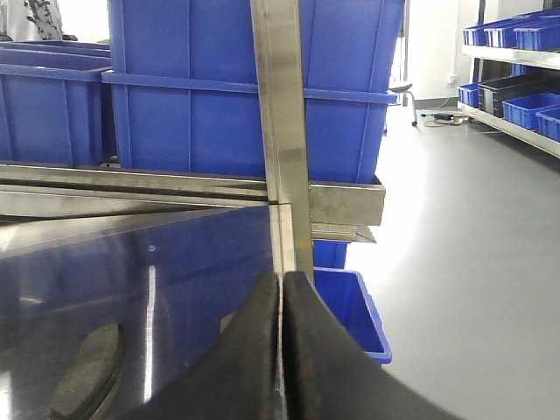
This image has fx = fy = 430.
the surface at (344, 360) to the surface at (143, 393) dist: 308mm.
Distance (the surface at (518, 318), the surface at (446, 213)): 985mm.
closer to camera (the surface at (446, 213) vs the surface at (344, 360)): The surface at (344, 360).
distance camera to the surface at (376, 318): 1086mm.
